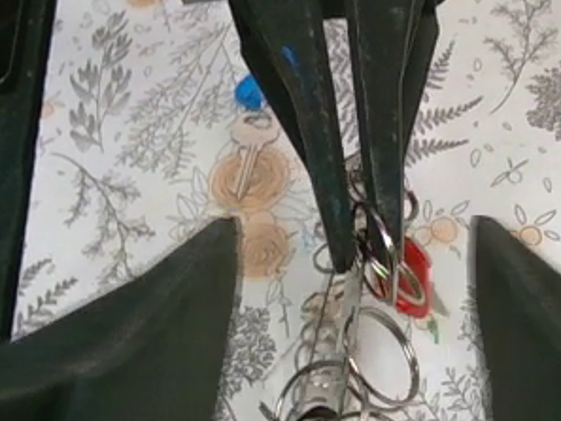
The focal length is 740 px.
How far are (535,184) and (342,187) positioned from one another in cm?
18.6

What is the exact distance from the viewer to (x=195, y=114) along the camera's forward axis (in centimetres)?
39.6

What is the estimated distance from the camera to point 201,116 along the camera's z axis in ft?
1.30

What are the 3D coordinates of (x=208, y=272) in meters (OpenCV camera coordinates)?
(-0.011, 0.009, 0.119)

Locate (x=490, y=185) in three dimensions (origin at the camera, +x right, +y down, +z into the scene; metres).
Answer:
(0.094, -0.011, 0.327)

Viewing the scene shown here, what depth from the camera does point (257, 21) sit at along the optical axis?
0.15 metres

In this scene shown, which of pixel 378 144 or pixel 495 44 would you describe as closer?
pixel 378 144

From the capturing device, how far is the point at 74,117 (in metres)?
0.42

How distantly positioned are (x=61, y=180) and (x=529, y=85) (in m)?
0.24

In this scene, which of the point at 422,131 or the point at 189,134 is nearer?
the point at 422,131

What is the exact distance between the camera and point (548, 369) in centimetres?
8.4

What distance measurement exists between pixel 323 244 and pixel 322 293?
0.080 ft

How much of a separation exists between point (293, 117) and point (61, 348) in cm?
11.0

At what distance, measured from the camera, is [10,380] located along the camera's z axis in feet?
0.24

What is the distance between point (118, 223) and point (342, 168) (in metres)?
0.22

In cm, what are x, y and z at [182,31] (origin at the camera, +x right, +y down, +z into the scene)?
(-5.7, -10.6, 43.9)

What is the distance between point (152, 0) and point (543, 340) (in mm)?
417

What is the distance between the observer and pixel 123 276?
34.9 centimetres

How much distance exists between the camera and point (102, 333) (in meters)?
0.09

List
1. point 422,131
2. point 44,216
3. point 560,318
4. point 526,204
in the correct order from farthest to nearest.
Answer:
1. point 44,216
2. point 422,131
3. point 526,204
4. point 560,318

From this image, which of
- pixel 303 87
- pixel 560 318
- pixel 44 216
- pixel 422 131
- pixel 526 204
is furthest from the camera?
pixel 44 216

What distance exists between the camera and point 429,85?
367 mm

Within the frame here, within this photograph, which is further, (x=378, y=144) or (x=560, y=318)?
(x=378, y=144)
